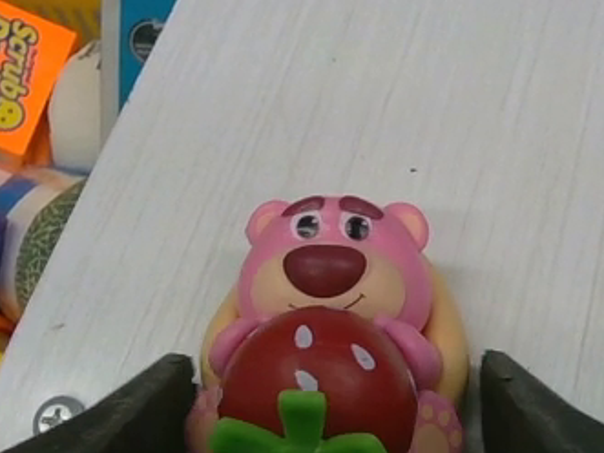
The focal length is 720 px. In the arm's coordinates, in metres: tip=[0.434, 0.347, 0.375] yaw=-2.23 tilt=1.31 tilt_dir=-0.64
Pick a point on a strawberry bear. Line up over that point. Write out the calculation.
Strawberry bear: pixel (329, 263)
Where the gripper would land: (335, 372)
Gap right in the picture: about 0.003 m
Gap up in the picture: about 0.010 m
Picture right, in the arm's axes = (cos(yaw), sin(yaw)) = (cos(-2.23), sin(-2.23)) = (-0.612, -0.790)
Picture up, in the arm's axes = (-sin(yaw), cos(yaw)) = (0.790, -0.612)
Move = gap right * picture right + gap up * picture up = 0.003 * (-0.612, -0.790) + 0.010 * (0.790, -0.612) = (0.006, -0.008) m
Target = tip + move = (0.434, 0.347) + (0.006, -0.008) = (0.440, 0.339) m
Length of the move = sqrt(0.006^2 + (-0.008)^2) = 0.010 m
Lined up to begin with (within 0.02 m)? 0.010 < 0.02, so yes
